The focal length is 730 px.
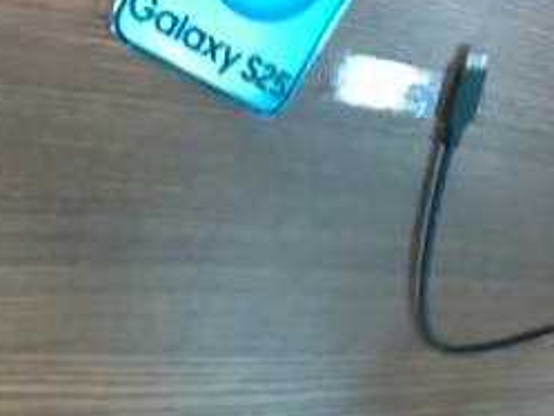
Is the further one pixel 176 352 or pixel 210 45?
pixel 176 352

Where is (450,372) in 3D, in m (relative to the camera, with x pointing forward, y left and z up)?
(0.398, -0.095, -0.091)

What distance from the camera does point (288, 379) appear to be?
0.340 metres

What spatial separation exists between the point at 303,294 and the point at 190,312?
0.176ft

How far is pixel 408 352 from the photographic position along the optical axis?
37.3 cm

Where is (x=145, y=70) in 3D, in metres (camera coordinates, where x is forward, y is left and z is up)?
(0.239, 0.043, 0.045)

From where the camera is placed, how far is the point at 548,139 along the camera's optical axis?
34.5 cm

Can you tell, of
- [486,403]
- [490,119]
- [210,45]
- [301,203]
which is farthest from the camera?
[486,403]

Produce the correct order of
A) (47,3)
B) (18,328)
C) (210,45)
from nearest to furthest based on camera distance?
(47,3), (210,45), (18,328)

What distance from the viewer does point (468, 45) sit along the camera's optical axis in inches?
11.69

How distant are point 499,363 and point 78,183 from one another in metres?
0.276

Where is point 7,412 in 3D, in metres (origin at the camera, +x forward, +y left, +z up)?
(0.275, 0.107, -0.081)

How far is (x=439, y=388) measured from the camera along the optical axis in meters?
0.401

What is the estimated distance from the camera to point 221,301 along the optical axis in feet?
0.981

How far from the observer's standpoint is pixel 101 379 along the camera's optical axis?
0.289 meters

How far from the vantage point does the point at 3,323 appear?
257mm

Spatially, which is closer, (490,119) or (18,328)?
(18,328)

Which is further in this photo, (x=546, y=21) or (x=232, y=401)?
(x=232, y=401)

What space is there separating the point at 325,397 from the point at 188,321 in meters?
0.101

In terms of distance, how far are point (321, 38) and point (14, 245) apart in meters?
0.128

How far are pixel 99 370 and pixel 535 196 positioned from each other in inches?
8.73

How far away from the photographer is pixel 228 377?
1.054 feet

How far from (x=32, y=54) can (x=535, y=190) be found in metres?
0.244
